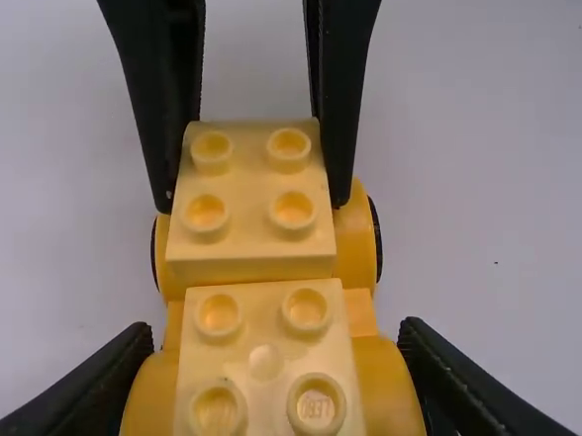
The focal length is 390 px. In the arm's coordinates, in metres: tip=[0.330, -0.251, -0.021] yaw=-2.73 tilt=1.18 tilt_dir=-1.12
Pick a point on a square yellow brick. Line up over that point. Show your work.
Square yellow brick: pixel (265, 358)
Where the gripper would land: (275, 342)
Gap right in the image ≈ 0.000 m
Gap up in the image ≈ -0.012 m
Image right, in the arm's axes = (cos(yaw), sin(yaw)) = (cos(-2.73), sin(-2.73)) = (-0.916, -0.400)
Image up, in the arm's axes = (-sin(yaw), cos(yaw)) = (0.400, -0.916)
Move = gap right * image right + gap up * image up = 0.000 * (-0.916, -0.400) + (-0.012) * (0.400, -0.916) = (-0.005, 0.011) m
Goal = tip + move = (0.330, -0.251) + (-0.005, 0.011) = (0.325, -0.240) m
Distance to move = sqrt((-0.005)^2 + 0.011^2) = 0.012 m
Lined up already (within 0.02 m)? 0.012 < 0.02, so yes
